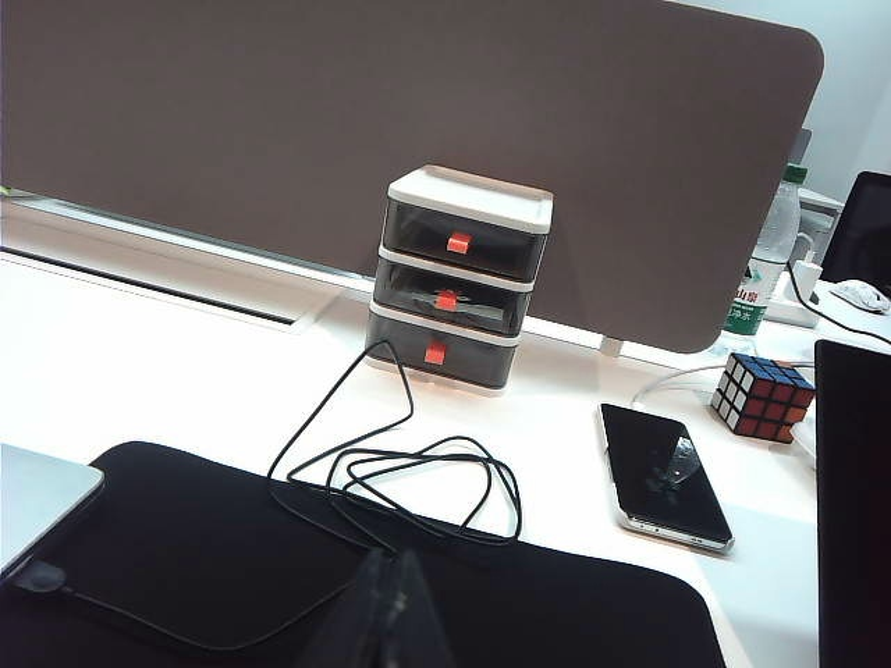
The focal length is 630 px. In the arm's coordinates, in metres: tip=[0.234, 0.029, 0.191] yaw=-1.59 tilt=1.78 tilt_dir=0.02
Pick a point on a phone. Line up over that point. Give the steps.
Phone: pixel (667, 478)
Going straight down, the gripper lands: below the image
Gap right in the image ~ 0.194 m
Gap up in the image ~ 0.325 m
Image right, in the arm's axes = (cos(yaw), sin(yaw)) = (cos(-1.59), sin(-1.59)) = (-0.019, -1.000)
Image up, in the arm's axes = (-sin(yaw), cos(yaw)) = (1.000, -0.019)
Move = gap right * image right + gap up * image up = 0.194 * (-0.019, -1.000) + 0.325 * (1.000, -0.019) = (0.321, -0.200) m
Goal = tip + move = (0.234, 0.029) + (0.321, -0.200) = (0.555, -0.171) m
Distance to move = sqrt(0.321**2 + (-0.200)**2) = 0.378 m
Lined up before moving (within 0.02 m)? 0.378 >= 0.02, so no
